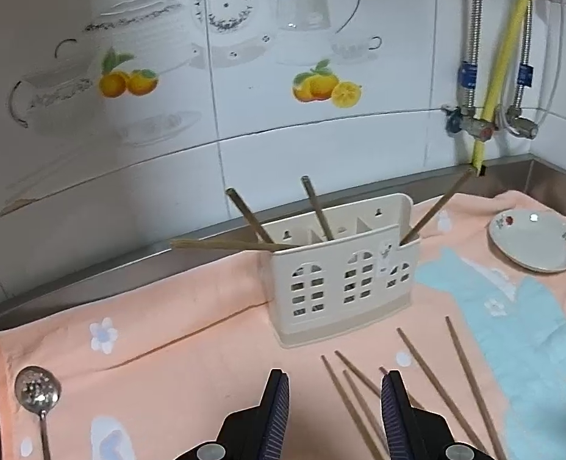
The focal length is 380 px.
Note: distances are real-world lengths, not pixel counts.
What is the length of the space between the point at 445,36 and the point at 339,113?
21.9 centimetres

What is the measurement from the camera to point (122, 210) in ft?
1.40

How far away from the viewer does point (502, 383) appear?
352 millimetres

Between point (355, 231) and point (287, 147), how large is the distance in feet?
0.46

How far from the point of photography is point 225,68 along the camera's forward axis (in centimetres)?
40.3

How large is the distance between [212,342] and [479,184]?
1.743 feet

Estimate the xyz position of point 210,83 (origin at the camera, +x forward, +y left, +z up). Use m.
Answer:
(0.404, 0.086, 0.169)

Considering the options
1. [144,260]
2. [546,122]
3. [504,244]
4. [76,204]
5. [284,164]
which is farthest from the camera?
[546,122]

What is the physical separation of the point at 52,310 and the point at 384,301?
1.405 feet

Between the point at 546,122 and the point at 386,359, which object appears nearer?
the point at 386,359

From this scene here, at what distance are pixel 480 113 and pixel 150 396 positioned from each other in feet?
2.20

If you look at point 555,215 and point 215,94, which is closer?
point 215,94

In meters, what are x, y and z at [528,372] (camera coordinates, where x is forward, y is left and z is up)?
(0.358, -0.294, -0.165)

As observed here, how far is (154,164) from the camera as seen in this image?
42.1 centimetres

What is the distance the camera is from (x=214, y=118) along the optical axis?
1.397ft

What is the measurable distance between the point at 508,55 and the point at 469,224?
31.4cm

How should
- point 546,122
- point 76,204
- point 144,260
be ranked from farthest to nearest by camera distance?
point 546,122
point 144,260
point 76,204

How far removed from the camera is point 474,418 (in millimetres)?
321

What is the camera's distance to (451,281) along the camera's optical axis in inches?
20.46

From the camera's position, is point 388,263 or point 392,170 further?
point 392,170

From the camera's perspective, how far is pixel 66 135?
0.36 m

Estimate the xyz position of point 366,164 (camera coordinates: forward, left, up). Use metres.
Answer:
(0.543, -0.120, 0.099)

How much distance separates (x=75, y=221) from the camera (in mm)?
405
